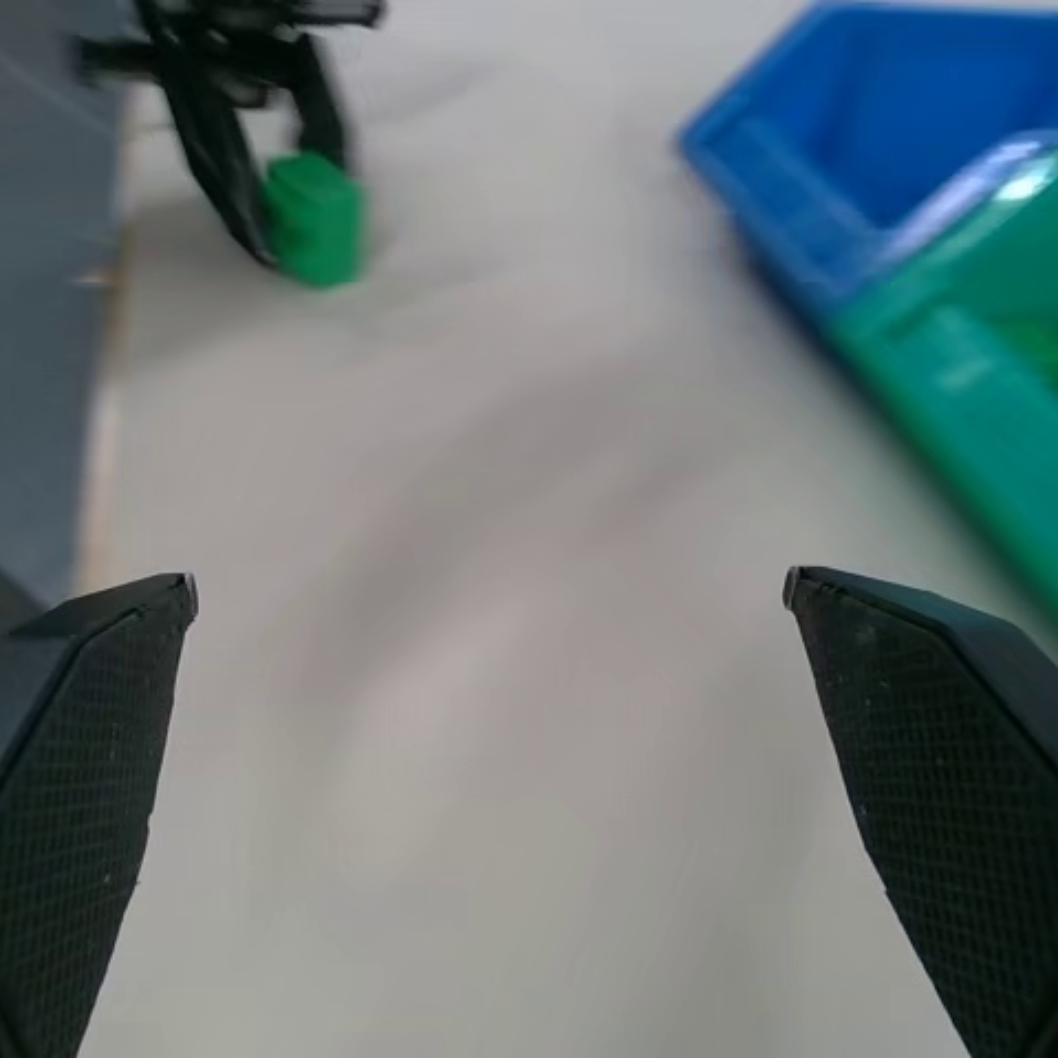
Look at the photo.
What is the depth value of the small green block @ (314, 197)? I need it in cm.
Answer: 26.2
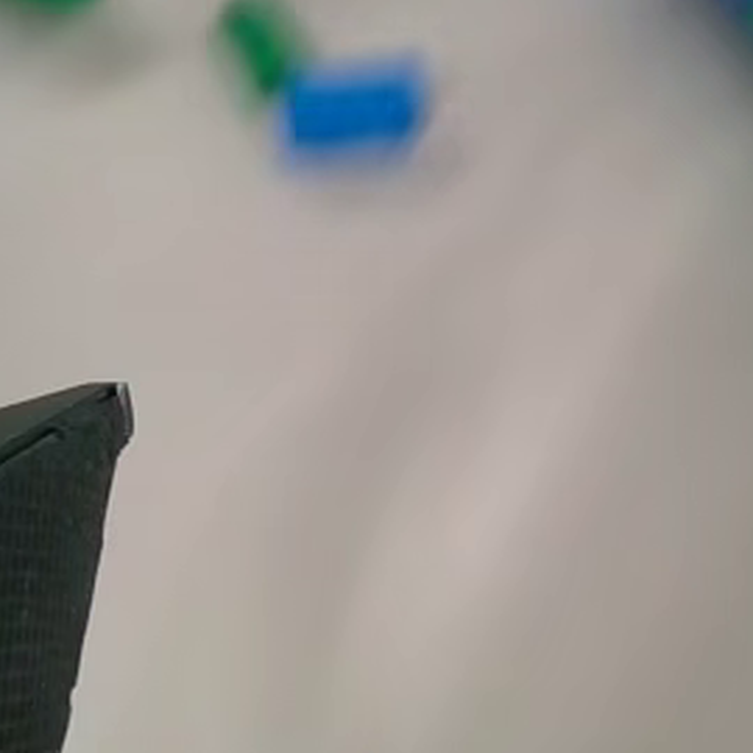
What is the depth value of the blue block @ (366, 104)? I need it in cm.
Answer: 24.2
